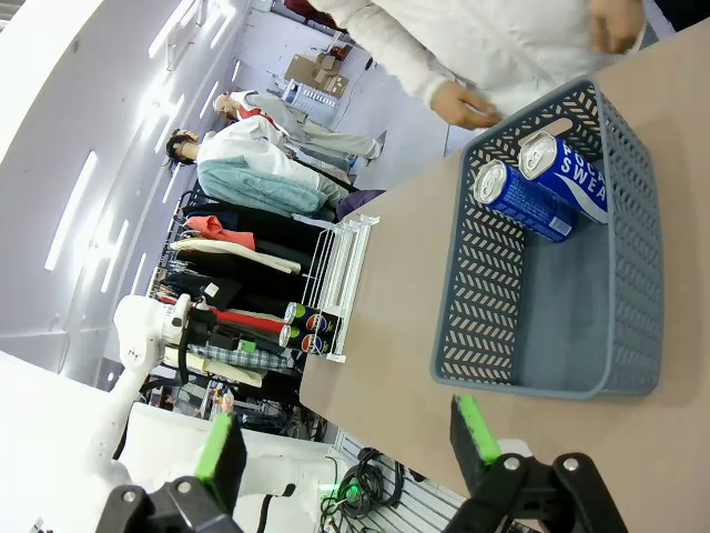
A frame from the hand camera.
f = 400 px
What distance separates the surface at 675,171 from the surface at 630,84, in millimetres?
About 176 mm.
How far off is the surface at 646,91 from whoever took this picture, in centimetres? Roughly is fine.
That's 40 cm.
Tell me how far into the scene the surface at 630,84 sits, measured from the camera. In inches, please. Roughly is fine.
Looks like 17 in.
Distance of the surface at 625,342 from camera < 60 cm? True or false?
True
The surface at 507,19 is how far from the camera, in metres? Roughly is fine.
Maybe 0.49 m.
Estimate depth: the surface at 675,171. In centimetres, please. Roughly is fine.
I'd estimate 35 cm.
